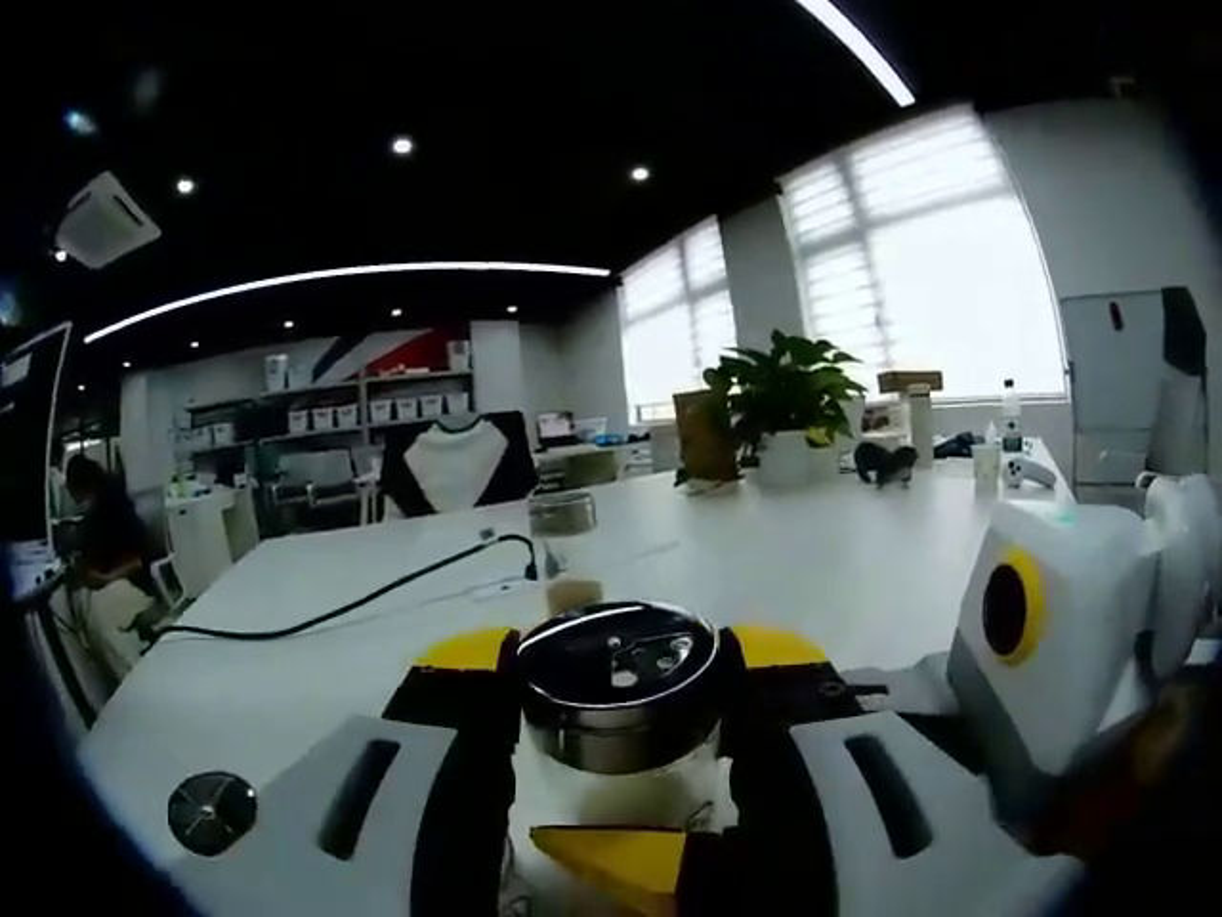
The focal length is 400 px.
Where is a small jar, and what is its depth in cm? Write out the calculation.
Position in the image: (562, 516)
Edge pixels: (539, 556), (594, 550)
Apparent size = sqrt((594 - 539)**2 + (556 - 550)**2) = 55 px
True size ~ 4.4 cm
Depth = focal length * true size / apparent size = 400 * 4.4 / 55 = 32.0 cm
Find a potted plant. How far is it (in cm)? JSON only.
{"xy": [778, 400], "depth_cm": 85.9}
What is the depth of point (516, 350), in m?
5.214
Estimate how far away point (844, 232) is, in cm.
203.1
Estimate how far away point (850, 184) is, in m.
1.871
